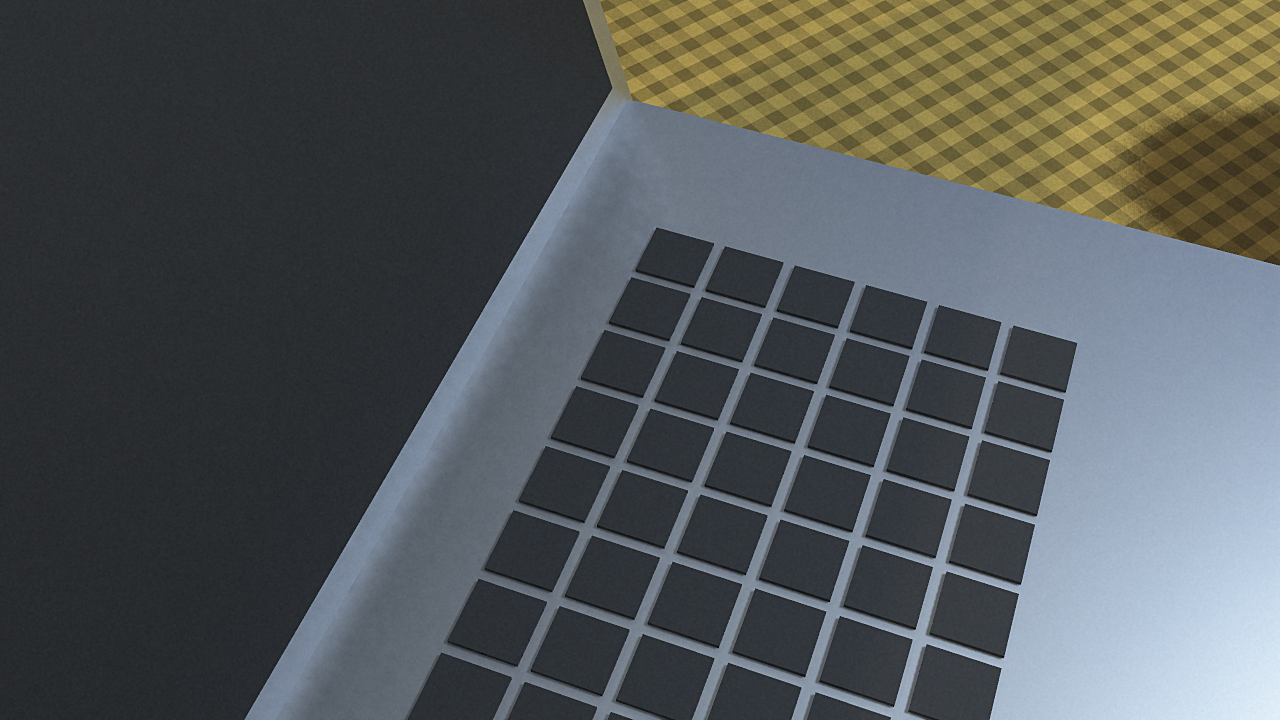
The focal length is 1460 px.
Operator: what depth is the point at [634, 104] at
Round it.
Robot: 42 cm
Operator: Distance from camera: which is greater, the point at [612, 197] or the point at [781, 716]?
Robot: The point at [612, 197]
Operator: Does the camera see the point at [595, 19] from a shorter distance than the point at [71, 473]? Yes or no?
Robot: No
